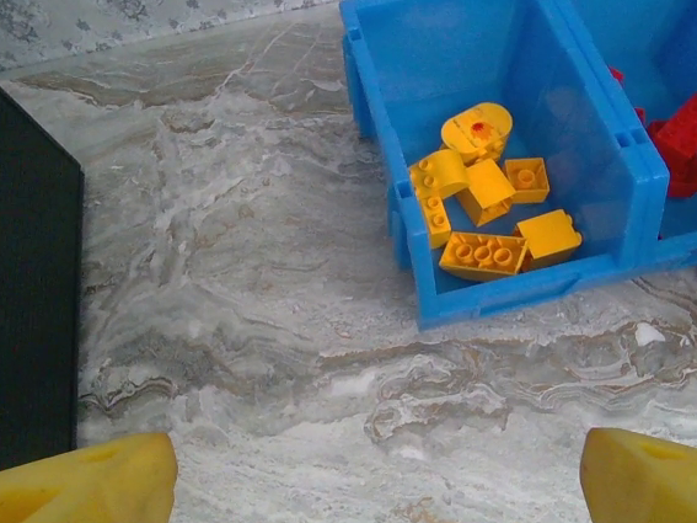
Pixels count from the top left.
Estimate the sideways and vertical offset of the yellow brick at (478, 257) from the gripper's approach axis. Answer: right by 8.0 centimeters and down by 7.6 centimeters
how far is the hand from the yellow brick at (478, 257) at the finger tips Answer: ~29.6 centimeters
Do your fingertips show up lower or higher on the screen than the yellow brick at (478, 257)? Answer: lower
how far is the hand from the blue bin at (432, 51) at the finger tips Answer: ~38.8 centimeters
